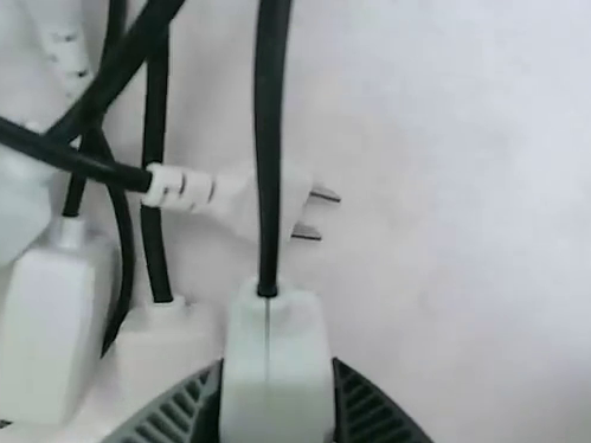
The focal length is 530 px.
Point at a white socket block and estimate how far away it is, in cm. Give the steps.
Position in the image: (278, 385)
Opposite edges: (220, 410), (332, 416)
Size in the image = √((332 − 220)² + (416 − 410)²) = 112 px
True size ≈ 2.3 cm
Distance = focal length × true size / size in the image = 530 × 2.3 / 112 = 10.9 cm
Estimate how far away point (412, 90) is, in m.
0.134
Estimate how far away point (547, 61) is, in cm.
13.2
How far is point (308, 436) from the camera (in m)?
0.110
